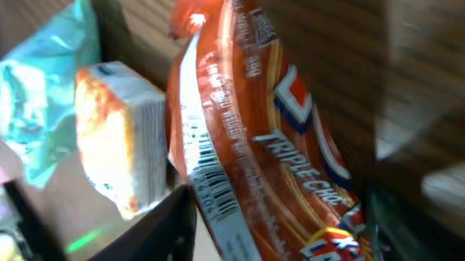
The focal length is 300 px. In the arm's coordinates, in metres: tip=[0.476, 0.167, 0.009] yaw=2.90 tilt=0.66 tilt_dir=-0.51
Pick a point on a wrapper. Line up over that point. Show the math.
Wrapper: at (254, 156)
Spot straight below the gripper: (272, 204)
Error right in the picture ≈ 0.001 m
Error up in the picture ≈ 0.022 m
Picture right, in the arm's axes = (cos(yaw), sin(yaw)) = (cos(2.90), sin(2.90)) = (-0.971, 0.239)
Picture up, in the arm's axes = (-sin(yaw), cos(yaw)) = (-0.239, -0.971)
Move = error right · picture right + error up · picture up = 0.001 · (-0.971, 0.239) + 0.022 · (-0.239, -0.971) = (-0.006, -0.021) m
Goal = tip + move = (0.476, 0.167) + (-0.006, -0.021) = (0.470, 0.146) m
Distance to move = √((-0.006)² + (-0.021)²) = 0.022 m
Lined up already (within 0.02 m)? 0.022 ≥ 0.02, so no
